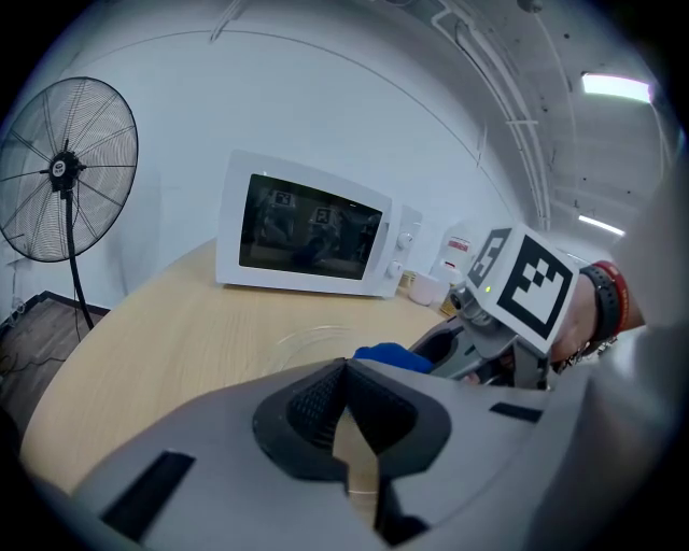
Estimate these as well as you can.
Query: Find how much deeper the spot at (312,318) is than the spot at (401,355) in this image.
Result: Roughly 5.7 in.
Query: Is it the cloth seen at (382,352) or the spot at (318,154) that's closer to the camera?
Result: The cloth seen at (382,352).
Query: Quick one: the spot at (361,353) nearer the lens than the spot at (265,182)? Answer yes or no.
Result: Yes.
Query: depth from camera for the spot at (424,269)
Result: Roughly 61.7 in.
